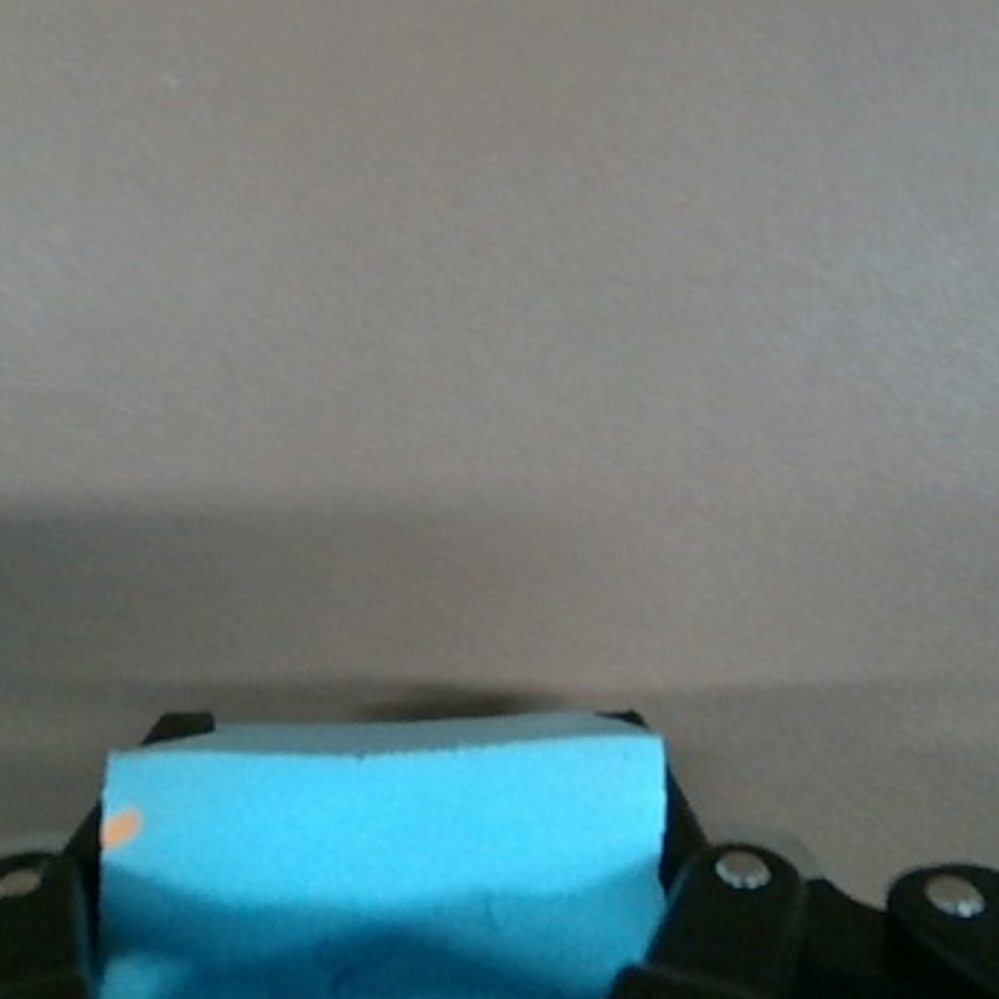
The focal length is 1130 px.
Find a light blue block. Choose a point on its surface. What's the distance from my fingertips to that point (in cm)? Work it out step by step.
Where the fingertips would meet: pixel (404, 755), depth ≈ 16.4 cm
Light blue block: pixel (449, 878), depth ≈ 11.3 cm
Ahead = object depth − fingertip depth = 11.3 − 16.4 = -5.1 cm
Right of the fingertips ≈ 0.8 cm
Down from the fingertips ≈ -0.6 cm
Total distance = √(ahead² + right² + down²) = √((-5.1)² + 0.8² + (-0.6)²) = 5.2 cm
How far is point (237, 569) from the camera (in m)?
0.202
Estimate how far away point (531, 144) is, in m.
0.203
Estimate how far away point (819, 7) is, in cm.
20.0
